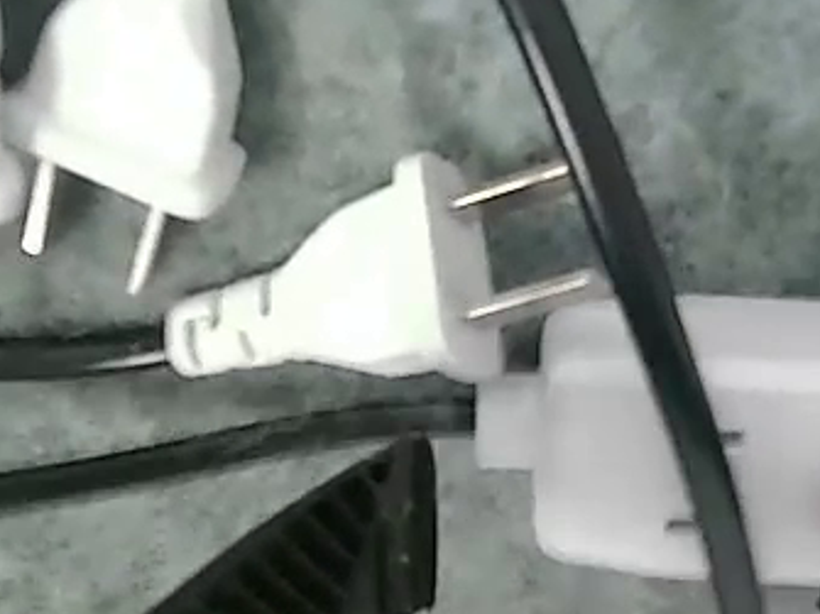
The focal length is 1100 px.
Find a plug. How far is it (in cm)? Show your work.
Location: (385, 292)
Edge pixels: (383, 376), (386, 188)
Size in pixels = sqrt((386 - 383)^2 + (376 - 188)^2) = 188 px
True size ≈ 2.2 cm
Distance = focal length * true size / size in pixels = 1100 * 2.2 / 188 = 12.9 cm
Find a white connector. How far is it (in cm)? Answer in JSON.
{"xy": [128, 96], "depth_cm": 11.6}
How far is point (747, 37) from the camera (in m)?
0.121
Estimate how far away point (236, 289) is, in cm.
13.1
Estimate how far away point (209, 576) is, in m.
0.103
